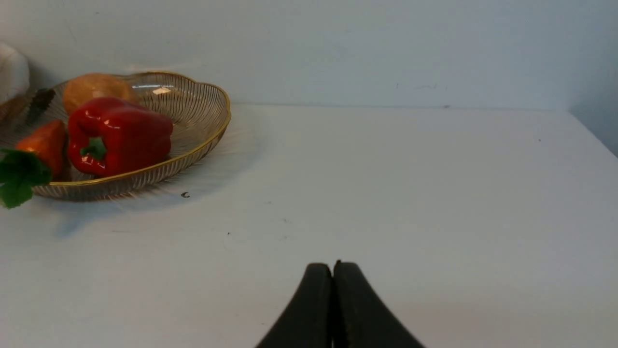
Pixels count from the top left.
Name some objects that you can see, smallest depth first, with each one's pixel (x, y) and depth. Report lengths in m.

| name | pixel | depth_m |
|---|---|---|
| green leaf | [20, 171] | 0.343 |
| red bell pepper | [109, 136] | 0.371 |
| orange carrot | [47, 142] | 0.373 |
| brown potato | [79, 90] | 0.469 |
| gold wire basket | [200, 113] | 0.490 |
| white round object | [14, 74] | 0.500 |

